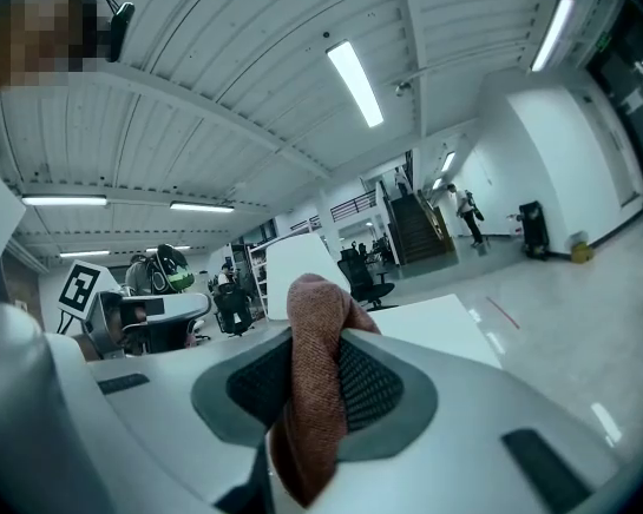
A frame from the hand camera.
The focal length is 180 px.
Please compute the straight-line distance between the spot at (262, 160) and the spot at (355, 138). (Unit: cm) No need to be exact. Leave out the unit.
164

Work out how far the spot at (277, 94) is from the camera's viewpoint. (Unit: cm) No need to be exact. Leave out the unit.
145

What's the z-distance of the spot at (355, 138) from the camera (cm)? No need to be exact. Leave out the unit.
264

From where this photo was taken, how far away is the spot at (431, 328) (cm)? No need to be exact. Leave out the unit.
49

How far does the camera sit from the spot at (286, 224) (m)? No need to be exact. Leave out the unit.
5.24

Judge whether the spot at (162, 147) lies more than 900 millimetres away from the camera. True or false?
true

